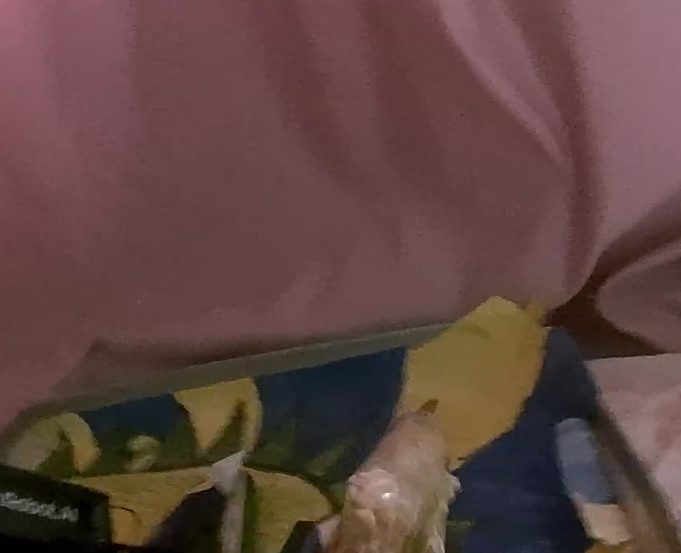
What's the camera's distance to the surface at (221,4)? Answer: 43.4 cm.
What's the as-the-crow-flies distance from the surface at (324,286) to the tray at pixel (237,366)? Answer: 8.2 cm.
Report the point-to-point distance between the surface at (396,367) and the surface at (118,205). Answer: 29.3 cm.
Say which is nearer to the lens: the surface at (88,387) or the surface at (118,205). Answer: The surface at (88,387).
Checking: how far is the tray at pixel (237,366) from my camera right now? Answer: 38.1 cm.
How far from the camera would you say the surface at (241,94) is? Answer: 44.7 cm.
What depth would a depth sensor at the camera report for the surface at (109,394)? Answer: 38.5 cm.
